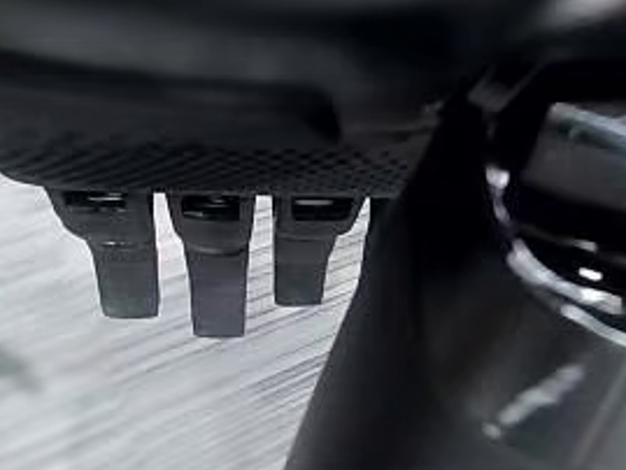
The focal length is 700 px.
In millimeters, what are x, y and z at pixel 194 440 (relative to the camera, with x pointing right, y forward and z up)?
(-112, 642, -193)

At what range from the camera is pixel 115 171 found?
3.59 inches

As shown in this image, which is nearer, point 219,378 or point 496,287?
point 496,287

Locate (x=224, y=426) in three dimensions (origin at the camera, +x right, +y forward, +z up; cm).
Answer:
(-8.5, 65.9, -18.4)

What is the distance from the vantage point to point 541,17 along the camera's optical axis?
0.05 meters

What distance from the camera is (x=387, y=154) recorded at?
78 millimetres

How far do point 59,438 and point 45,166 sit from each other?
558 mm

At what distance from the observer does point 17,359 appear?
572 mm

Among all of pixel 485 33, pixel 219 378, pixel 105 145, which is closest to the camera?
pixel 485 33

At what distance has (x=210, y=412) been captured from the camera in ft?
2.14

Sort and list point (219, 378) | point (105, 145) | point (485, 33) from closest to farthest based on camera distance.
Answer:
point (485, 33)
point (105, 145)
point (219, 378)

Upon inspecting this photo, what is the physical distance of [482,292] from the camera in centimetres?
5.7

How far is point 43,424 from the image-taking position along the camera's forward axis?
1.893 feet

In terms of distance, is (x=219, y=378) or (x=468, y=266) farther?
(x=219, y=378)

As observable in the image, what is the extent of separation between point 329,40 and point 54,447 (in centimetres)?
60.0

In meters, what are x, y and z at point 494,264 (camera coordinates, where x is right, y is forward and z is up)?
(0.014, 0.056, -0.002)

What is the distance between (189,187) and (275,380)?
0.61 metres

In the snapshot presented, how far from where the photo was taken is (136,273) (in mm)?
156

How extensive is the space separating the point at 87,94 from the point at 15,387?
56.9 centimetres

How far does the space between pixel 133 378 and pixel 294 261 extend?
508 millimetres

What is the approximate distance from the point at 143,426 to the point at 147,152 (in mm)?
583

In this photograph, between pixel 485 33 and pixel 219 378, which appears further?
pixel 219 378

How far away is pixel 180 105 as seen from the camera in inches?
2.66
